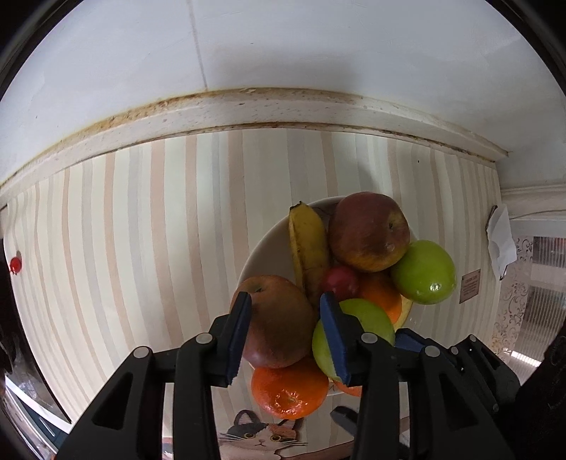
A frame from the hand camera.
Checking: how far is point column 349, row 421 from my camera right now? 74 mm
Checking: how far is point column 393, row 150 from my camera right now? 224 mm
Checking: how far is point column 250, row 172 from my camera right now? 198 mm
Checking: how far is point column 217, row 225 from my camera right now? 195 mm
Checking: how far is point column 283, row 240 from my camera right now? 175 mm
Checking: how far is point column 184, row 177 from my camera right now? 187 mm
